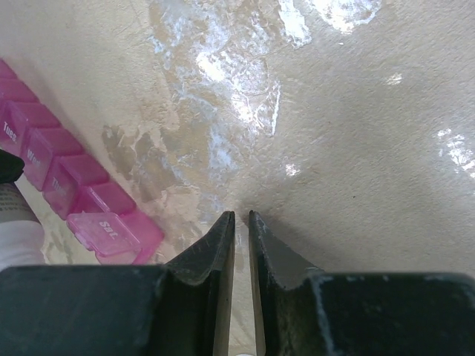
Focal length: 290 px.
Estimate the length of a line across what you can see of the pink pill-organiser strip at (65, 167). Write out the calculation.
Real span ~ 3.8 cm
Endpoints: (40, 191), (84, 150)
Span in pixels = sqrt((84 - 40)**2 + (191 - 150)**2) = 60 px
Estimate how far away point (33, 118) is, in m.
0.19
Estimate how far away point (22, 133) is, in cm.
19.0
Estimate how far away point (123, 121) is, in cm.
18.2
